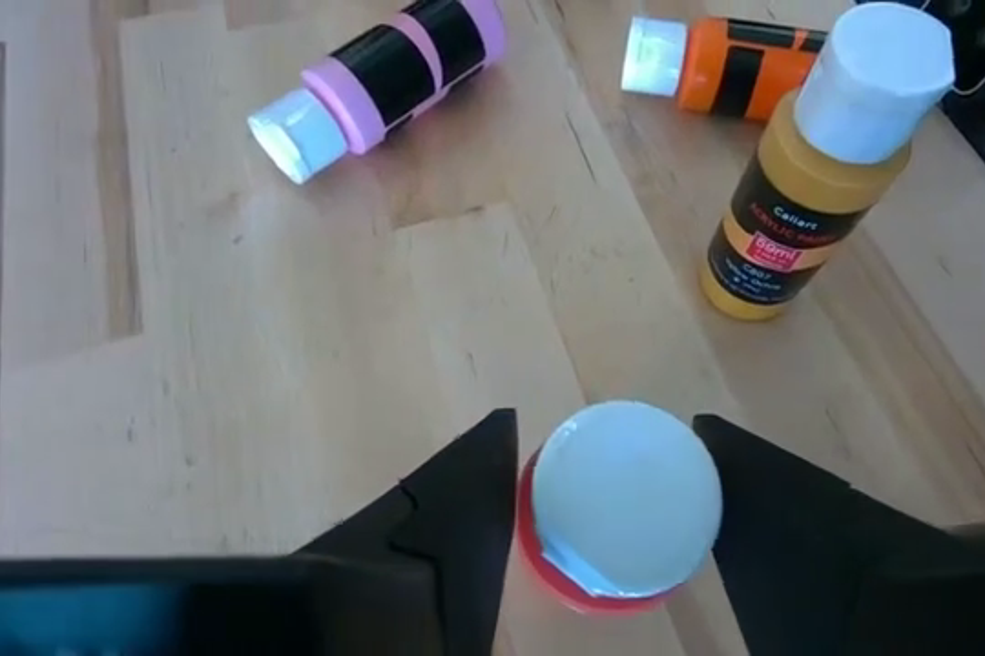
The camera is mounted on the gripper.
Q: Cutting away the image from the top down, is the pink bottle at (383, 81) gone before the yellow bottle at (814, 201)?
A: yes
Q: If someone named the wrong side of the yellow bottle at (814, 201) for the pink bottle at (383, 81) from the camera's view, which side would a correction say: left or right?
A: left
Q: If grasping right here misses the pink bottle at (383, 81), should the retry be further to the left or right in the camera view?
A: left
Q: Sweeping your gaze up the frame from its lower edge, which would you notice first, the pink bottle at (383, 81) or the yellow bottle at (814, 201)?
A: the yellow bottle
